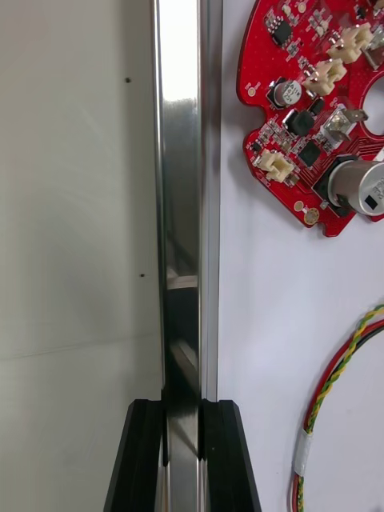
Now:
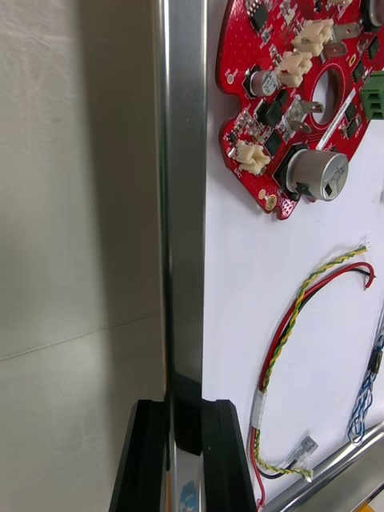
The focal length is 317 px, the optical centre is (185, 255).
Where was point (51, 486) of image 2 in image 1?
out of view
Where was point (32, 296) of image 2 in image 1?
out of view
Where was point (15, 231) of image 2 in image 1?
out of view
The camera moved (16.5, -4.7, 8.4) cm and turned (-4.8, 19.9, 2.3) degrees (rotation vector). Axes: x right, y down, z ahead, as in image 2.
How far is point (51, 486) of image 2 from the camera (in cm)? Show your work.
Same point in image 1: out of view, so can't triangulate
Depth ≈ 13.1 cm
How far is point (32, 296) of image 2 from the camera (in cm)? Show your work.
Same point in image 1: out of view, so can't triangulate
Depth ≈ 10.3 cm
